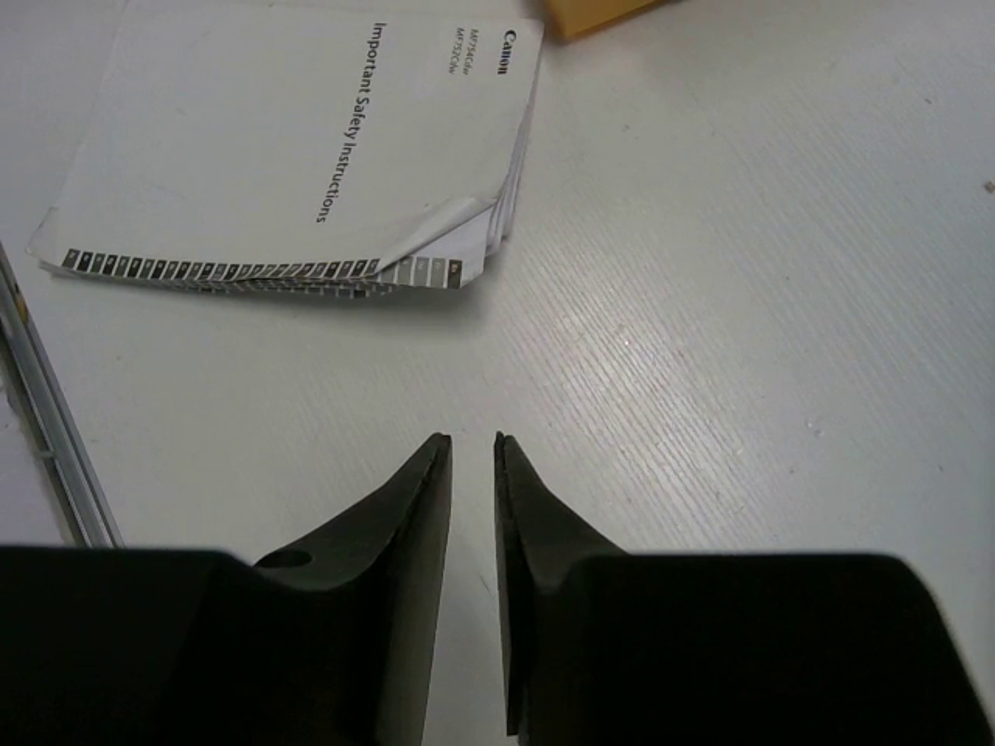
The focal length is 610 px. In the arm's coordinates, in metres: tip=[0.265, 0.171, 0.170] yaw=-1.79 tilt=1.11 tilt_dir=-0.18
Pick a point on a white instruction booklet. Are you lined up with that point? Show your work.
White instruction booklet: at (271, 146)
Where the gripper would land, going straight down: (507, 483)
Offset right in the picture: about -0.131 m
Offset up in the picture: about 0.185 m
Picture right, in the arm's axes = (cos(yaw), sin(yaw)) = (cos(-1.79), sin(-1.79)) = (-0.217, -0.976)
Picture up, in the arm's axes = (-sin(yaw), cos(yaw)) = (0.976, -0.217)
Move = offset right * picture right + offset up * picture up = -0.131 * (-0.217, -0.976) + 0.185 * (0.976, -0.217) = (0.209, 0.088) m
Target = tip + move = (0.265, 0.171) + (0.209, 0.088) = (0.474, 0.259) m
Length of the move = sqrt(0.209^2 + 0.088^2) = 0.227 m
Lined up (within 0.02 m)? 0.227 >= 0.02, so no
